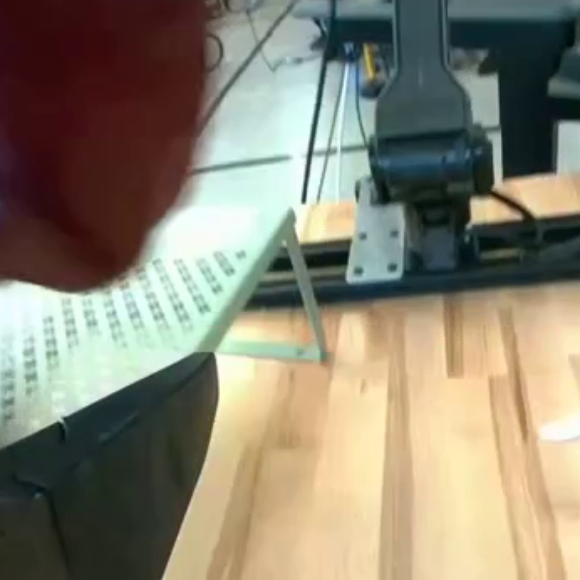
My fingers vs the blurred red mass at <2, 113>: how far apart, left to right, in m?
Left by 0.058 metres

